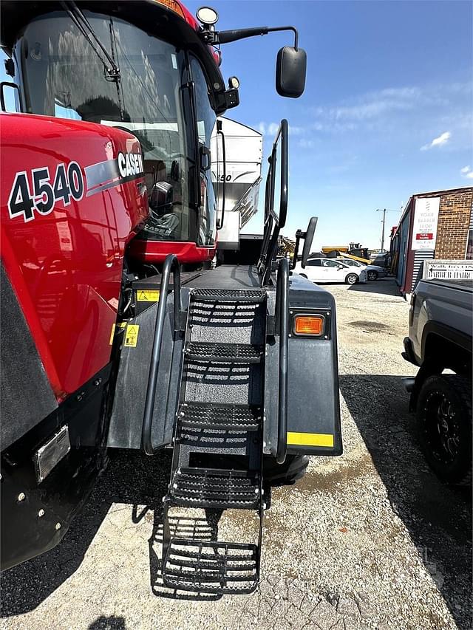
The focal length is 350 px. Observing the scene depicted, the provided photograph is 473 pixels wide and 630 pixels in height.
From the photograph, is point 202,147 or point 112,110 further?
point 202,147

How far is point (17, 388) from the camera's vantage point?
3.70ft

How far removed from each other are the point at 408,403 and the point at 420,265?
33.7 feet

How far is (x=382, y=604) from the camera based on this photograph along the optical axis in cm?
181

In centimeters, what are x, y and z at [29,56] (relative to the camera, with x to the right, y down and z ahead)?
(-136, -170, 232)

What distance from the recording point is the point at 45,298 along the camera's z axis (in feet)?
4.05

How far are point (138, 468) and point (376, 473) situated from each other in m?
1.89

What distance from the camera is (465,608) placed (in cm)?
180

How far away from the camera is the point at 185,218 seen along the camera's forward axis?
2.83m

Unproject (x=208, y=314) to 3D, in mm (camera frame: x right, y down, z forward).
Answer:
(-175, -5, 2172)

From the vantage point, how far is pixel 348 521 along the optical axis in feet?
7.67

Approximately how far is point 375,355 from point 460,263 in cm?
533

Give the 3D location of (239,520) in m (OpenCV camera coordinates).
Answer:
(0.02, 1.33, 2.29)

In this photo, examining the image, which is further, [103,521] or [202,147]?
[202,147]

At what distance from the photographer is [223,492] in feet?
5.71

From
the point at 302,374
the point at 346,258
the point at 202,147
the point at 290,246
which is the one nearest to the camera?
the point at 302,374

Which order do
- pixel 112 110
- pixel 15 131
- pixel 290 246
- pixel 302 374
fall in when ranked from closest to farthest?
pixel 15 131 < pixel 302 374 < pixel 112 110 < pixel 290 246

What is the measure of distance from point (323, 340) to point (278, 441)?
0.63m

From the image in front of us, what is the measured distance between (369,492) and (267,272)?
5.87ft

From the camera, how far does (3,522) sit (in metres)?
1.10

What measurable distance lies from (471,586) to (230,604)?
4.33ft

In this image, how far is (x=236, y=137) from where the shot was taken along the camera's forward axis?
7102 millimetres

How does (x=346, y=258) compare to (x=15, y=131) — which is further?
(x=346, y=258)
